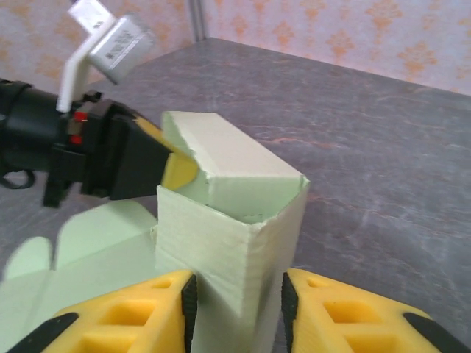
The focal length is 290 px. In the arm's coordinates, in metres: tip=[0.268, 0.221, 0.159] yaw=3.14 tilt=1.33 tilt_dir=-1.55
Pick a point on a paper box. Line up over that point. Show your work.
Paper box: pixel (228, 227)
Spot straight below the gripper: (239, 282)
Error right in the image ≈ -0.002 m
Error up in the image ≈ 0.005 m
Image right, in the arm's axes = (cos(yaw), sin(yaw)) = (cos(3.14), sin(3.14)) = (-1.000, 0.002)
Image up, in the arm's axes = (-sin(yaw), cos(yaw)) = (-0.002, -1.000)
Move = error right · image right + error up · image up = -0.002 · (-1.000, 0.002) + 0.005 · (-0.002, -1.000) = (0.002, -0.005) m
Goal = tip + move = (0.268, 0.221) + (0.002, -0.005) = (0.270, 0.216) m
Distance to move = √(0.002² + (-0.005)²) = 0.005 m
Already lined up (within 0.02 m)? 0.005 < 0.02, so yes
